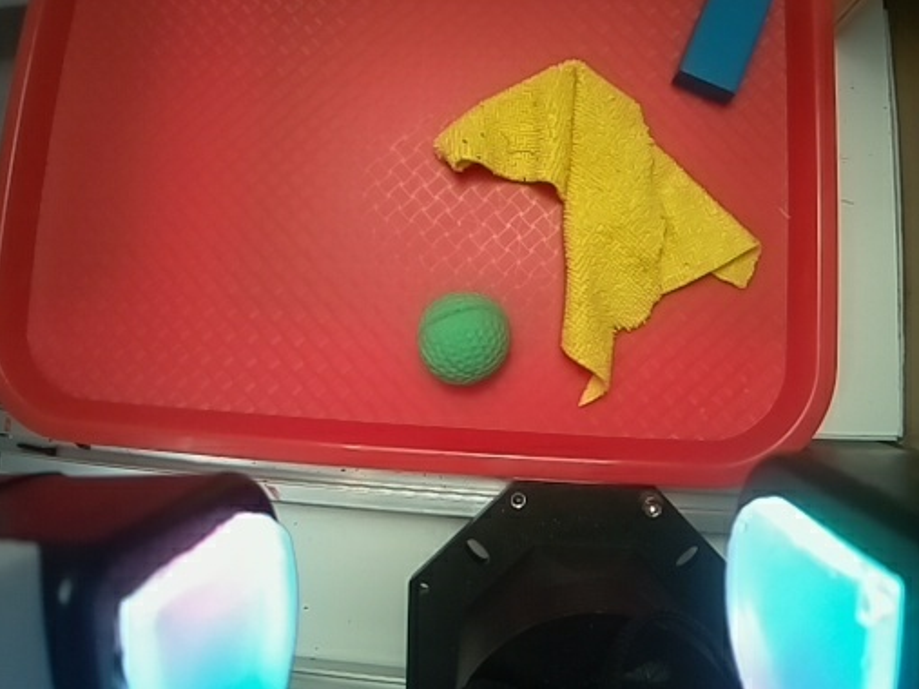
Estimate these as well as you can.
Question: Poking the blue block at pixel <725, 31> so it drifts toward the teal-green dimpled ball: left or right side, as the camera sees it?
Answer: right

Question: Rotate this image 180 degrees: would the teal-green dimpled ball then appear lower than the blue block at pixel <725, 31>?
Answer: no

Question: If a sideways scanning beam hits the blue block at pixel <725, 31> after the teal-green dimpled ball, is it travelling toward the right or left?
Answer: right

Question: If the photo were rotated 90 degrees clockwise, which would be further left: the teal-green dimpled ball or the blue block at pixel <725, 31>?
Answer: the teal-green dimpled ball

